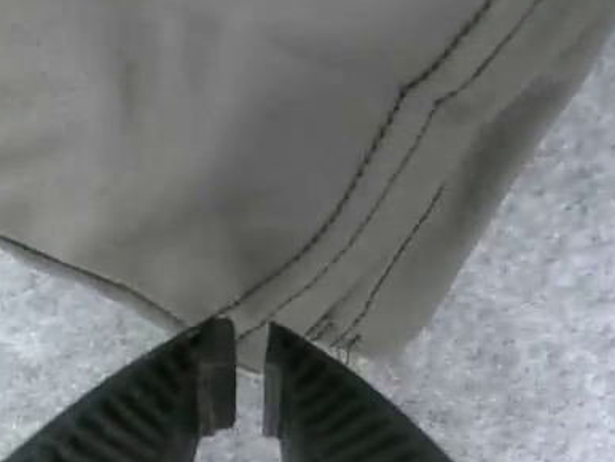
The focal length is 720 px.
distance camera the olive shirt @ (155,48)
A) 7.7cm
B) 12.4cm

B) 12.4cm

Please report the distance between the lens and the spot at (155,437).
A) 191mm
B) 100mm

B) 100mm

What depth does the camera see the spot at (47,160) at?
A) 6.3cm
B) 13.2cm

B) 13.2cm

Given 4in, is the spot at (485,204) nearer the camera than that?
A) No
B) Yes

A) No

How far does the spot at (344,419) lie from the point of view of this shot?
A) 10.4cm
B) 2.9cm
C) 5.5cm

A) 10.4cm

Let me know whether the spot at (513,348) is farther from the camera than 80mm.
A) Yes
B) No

A) Yes

